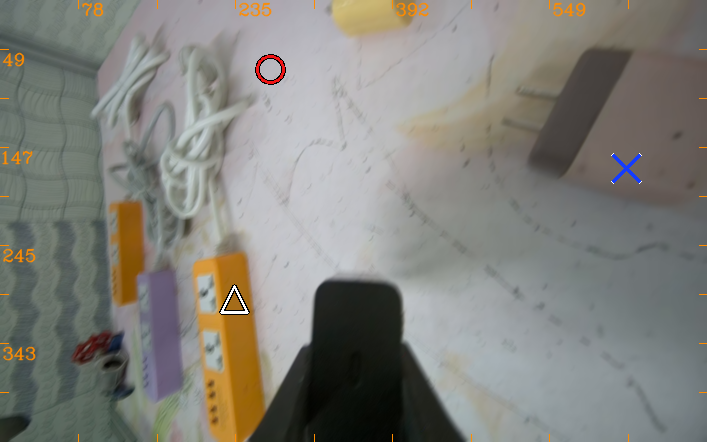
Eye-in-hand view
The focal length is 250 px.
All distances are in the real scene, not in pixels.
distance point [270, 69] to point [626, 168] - 0.243 metres
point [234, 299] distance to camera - 0.237 metres
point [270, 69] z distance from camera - 0.224 metres
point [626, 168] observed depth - 0.083 metres
